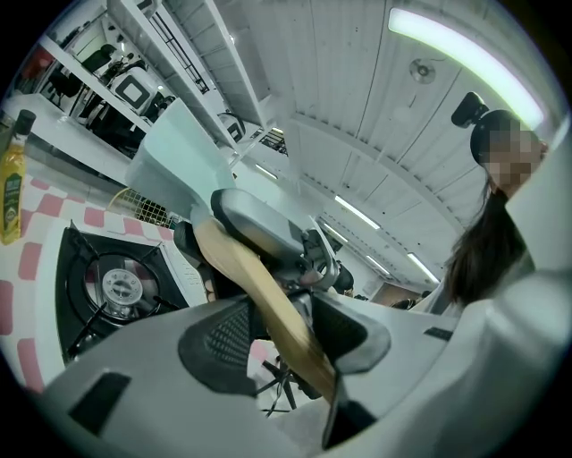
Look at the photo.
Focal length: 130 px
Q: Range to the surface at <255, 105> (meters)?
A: The surface at <255, 105> sits about 1.023 m away.
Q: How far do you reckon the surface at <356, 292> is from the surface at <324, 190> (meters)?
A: Around 4.429 m.
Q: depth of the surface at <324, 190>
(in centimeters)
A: The depth is 374.3 cm.
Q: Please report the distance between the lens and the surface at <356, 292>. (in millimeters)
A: Depth: 5001 mm.
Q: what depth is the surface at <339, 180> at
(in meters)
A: I'd say 3.018 m.
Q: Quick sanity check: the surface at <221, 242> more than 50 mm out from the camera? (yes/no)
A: Yes.
